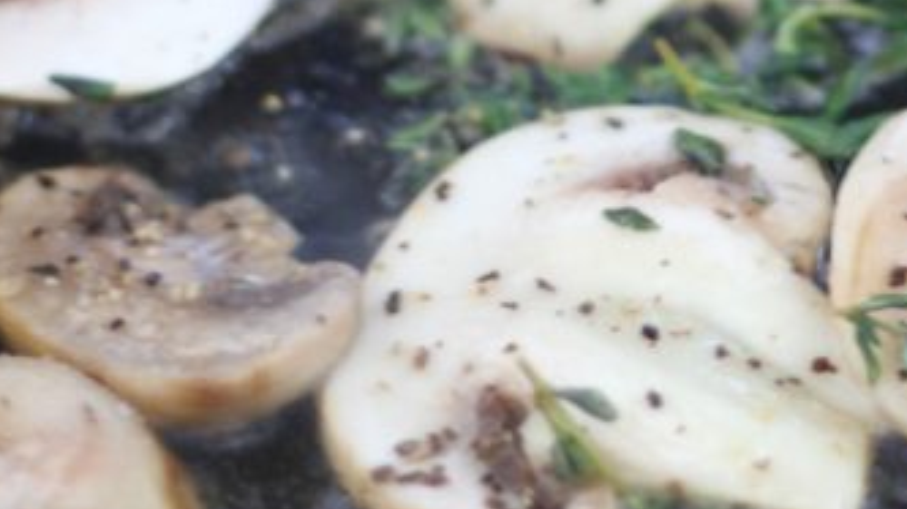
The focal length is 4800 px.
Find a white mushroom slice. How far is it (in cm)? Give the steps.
Location: (606, 336)
Endpoints: (322, 404), (818, 298)
Apparent size = √((818 - 322)² + (404 - 298)²) = 507 px
Physical size ≈ 4.1 cm
Distance = focal length · physical size / apparent size = 4800 · 4.1 / 507 = 38.8 cm
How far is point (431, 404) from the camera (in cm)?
38.8
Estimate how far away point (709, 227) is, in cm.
39.9
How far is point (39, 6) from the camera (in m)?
0.42
